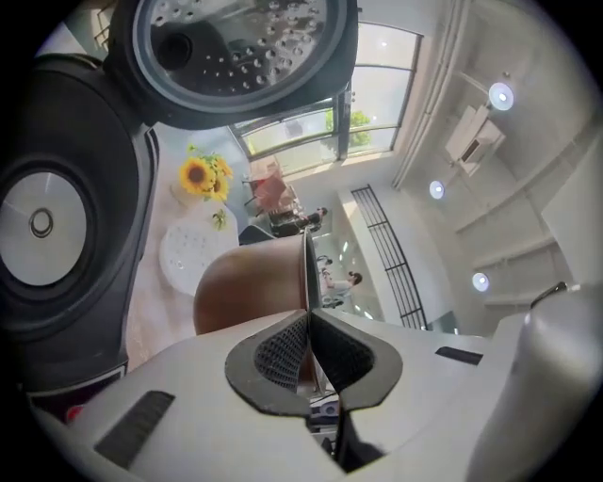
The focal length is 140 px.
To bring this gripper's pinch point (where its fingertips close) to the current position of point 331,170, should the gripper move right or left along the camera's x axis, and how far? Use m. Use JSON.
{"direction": "right", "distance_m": 0.729}

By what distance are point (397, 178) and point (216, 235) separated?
5.887 m

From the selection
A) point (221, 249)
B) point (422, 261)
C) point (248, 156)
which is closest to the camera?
point (221, 249)

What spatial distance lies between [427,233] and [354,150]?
3.674m

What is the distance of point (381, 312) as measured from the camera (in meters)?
3.686

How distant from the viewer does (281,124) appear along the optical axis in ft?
8.642

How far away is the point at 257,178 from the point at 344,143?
8.732ft

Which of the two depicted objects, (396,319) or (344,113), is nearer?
(344,113)

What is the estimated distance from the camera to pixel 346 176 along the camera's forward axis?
4.333m

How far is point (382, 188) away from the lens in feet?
15.924

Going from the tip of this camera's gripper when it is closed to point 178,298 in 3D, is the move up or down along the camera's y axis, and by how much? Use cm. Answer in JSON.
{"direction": "down", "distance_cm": 8.6}

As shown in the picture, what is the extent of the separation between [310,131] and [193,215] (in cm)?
364.9

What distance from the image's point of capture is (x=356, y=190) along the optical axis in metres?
4.999

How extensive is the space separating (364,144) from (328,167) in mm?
1296

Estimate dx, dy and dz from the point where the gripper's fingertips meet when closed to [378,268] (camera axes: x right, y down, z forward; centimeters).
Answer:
(214.0, 79.4, 387.2)

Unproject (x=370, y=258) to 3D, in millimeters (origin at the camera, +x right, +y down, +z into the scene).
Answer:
(1948, 544, 4107)

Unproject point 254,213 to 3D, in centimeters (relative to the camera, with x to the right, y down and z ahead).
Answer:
(-108.7, -57.9, 290.0)

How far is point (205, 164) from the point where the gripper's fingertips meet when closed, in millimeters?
391

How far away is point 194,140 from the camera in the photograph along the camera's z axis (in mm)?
1324

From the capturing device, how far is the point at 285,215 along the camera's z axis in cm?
405.8

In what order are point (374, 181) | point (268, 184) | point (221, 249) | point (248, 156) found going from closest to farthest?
point (221, 249)
point (268, 184)
point (248, 156)
point (374, 181)

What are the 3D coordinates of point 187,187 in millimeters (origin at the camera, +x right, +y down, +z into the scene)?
(-296, -131, 283)

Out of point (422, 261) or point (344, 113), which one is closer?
point (344, 113)

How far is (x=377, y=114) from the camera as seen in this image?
2.683m

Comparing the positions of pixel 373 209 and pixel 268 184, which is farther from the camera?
pixel 373 209

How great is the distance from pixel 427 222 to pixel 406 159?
2273mm

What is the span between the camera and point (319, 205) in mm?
5544
